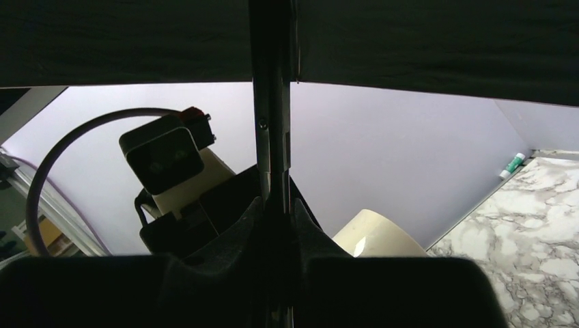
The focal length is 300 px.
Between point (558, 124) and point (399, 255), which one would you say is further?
point (558, 124)

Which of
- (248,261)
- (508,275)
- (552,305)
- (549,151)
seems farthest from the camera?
(549,151)

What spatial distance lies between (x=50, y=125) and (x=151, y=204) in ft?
2.24

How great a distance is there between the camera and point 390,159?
2.615 feet

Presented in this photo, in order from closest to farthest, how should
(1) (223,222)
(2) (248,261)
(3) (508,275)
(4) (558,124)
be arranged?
(2) (248,261)
(1) (223,222)
(3) (508,275)
(4) (558,124)

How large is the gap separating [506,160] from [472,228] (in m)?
0.25

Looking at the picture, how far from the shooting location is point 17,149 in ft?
2.39

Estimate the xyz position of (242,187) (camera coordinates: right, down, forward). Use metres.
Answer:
(-0.034, 0.015, 0.207)

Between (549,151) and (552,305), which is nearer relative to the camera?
(552,305)

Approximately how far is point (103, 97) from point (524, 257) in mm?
984

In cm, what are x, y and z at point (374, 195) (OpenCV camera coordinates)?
(22.7, 7.9, 80.6)

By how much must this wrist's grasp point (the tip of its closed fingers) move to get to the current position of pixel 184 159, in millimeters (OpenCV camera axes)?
(-69, -23, 56)

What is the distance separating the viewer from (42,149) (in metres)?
0.73

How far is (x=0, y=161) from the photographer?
0.68 m

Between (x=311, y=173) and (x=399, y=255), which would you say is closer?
(x=399, y=255)

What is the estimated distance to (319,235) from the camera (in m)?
0.09

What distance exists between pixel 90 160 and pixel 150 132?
2.192 feet

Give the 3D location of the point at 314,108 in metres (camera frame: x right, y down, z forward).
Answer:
(0.060, -0.150, 0.772)

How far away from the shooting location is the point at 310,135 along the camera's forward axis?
779 mm

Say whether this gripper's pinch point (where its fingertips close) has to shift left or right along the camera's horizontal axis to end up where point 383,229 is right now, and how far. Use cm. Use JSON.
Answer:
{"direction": "right", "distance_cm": 16.9}

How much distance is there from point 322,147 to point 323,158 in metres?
0.03

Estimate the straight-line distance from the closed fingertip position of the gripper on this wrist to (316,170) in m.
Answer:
0.65

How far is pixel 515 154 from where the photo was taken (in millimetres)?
813

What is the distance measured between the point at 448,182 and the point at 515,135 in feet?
0.73

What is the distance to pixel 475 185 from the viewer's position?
2.683 feet

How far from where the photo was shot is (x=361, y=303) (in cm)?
3.1

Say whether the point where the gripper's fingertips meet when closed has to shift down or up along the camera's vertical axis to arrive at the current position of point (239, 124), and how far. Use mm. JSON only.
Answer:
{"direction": "up", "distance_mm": 123}
